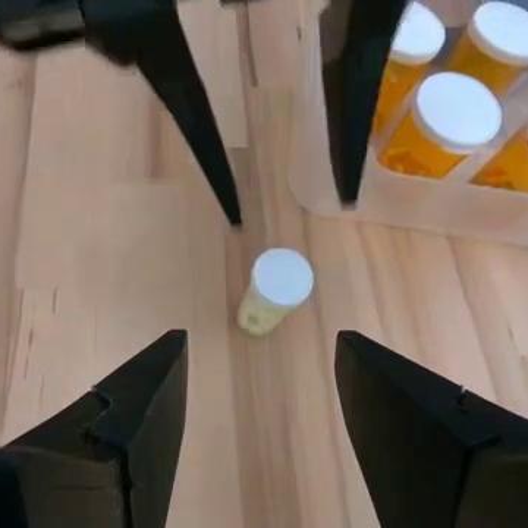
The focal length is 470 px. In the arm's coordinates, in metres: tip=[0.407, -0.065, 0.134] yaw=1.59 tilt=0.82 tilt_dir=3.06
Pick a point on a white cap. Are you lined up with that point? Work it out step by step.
White cap: pixel (455, 109)
Going straight down, the gripper lands at: (216, 421)
Offset right in the picture ≈ 0.112 m
Offset up in the picture ≈ 0.141 m
Picture right, in the arm's axes = (cos(yaw), sin(yaw)) = (cos(1.59), sin(1.59)) = (-0.019, 1.000)
Picture up, in the arm's axes = (-sin(yaw), cos(yaw)) = (-1.000, -0.019)
Move = offset right · picture right + offset up · picture up = 0.112 · (-0.019, 1.000) + 0.141 · (-1.000, -0.019) = (-0.143, 0.109) m
New position = tip + move = (0.407, -0.065) + (-0.143, 0.109) = (0.264, 0.044) m
Length of the move = √((-0.143)² + 0.109²) = 0.180 m
Lined up (within 0.02 m)? 0.180 ≥ 0.02, so no
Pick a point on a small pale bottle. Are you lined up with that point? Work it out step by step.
Small pale bottle: pixel (282, 273)
Going straight down, the gripper lands at: (216, 421)
Offset right in the picture ≈ 0.021 m
Offset up in the picture ≈ 0.051 m
Picture right, in the arm's axes = (cos(yaw), sin(yaw)) = (cos(1.59), sin(1.59)) = (-0.019, 1.000)
Picture up, in the arm's axes = (-sin(yaw), cos(yaw)) = (-1.000, -0.019)
Move = offset right · picture right + offset up · picture up = 0.021 · (-0.019, 1.000) + 0.051 · (-1.000, -0.019) = (-0.051, 0.020) m
New position = tip + move = (0.407, -0.065) + (-0.051, 0.020) = (0.356, -0.045) m
Length of the move = √((-0.051)² + 0.020²) = 0.055 m
Lined up (within 0.02 m)? 0.055 ≥ 0.02, so no
